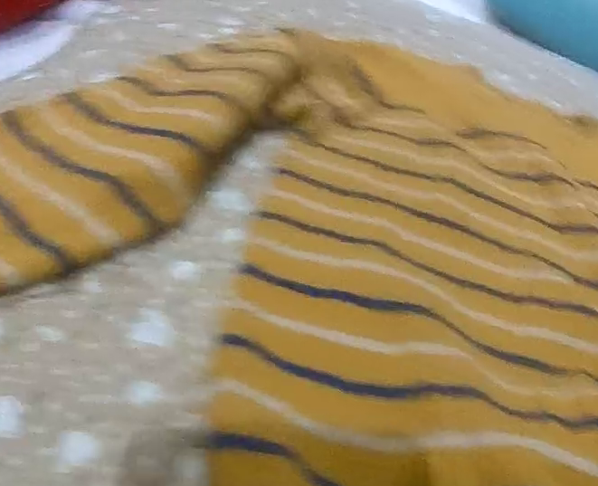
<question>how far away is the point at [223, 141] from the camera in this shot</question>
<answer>The camera is 26.9 centimeters from the point at [223, 141].</answer>
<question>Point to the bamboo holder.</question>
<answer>I'd need a view that shows the bamboo holder, and this one doesn't.</answer>
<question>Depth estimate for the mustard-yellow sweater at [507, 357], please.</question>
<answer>About 21.1 centimeters from the camera.</answer>
